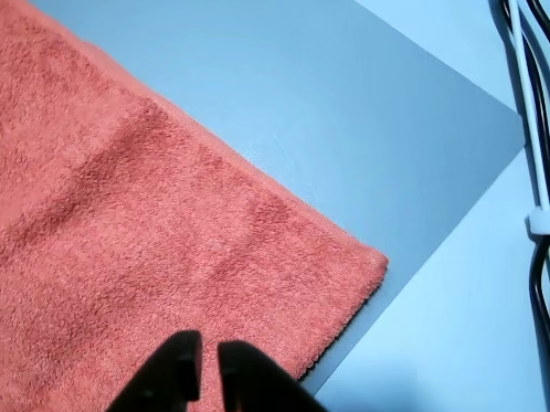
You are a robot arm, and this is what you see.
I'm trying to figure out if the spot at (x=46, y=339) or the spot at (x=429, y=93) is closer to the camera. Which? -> spot at (x=46, y=339)
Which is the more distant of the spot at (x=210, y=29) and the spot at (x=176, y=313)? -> spot at (x=210, y=29)
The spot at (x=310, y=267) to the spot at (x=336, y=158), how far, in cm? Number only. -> 6.0
